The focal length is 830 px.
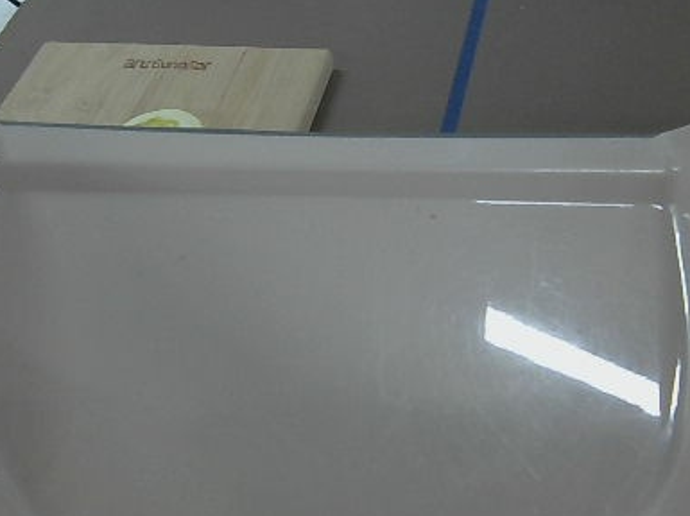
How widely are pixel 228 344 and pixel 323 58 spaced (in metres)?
0.37

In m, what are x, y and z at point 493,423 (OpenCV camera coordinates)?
(0.042, 0.047, 0.236)

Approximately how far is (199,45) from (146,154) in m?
0.40

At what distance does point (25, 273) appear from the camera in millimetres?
256

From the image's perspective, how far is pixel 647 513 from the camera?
0.22 metres

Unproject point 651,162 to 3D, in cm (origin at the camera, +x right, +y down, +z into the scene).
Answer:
(9.9, -3.1, 27.4)

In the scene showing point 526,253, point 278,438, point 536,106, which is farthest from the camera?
point 536,106

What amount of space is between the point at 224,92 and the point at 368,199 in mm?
330

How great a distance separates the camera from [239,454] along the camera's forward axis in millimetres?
232

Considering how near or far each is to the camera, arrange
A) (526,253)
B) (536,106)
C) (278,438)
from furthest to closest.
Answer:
(536,106) > (526,253) > (278,438)

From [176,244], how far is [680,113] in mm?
369

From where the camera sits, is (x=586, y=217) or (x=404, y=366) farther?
(x=586, y=217)

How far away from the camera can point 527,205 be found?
0.895 ft

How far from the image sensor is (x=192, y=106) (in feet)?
1.86

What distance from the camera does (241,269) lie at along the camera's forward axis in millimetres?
256

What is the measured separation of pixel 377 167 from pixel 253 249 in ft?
0.16

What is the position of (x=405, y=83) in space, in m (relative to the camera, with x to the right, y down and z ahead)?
(0.041, -0.119, 0.574)

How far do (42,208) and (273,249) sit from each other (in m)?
0.08

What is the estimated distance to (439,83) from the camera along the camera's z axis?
568mm

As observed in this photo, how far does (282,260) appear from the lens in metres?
0.26

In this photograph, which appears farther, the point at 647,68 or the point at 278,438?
the point at 647,68

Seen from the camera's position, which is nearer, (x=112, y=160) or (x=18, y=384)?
(x=18, y=384)

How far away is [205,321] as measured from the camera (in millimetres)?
249
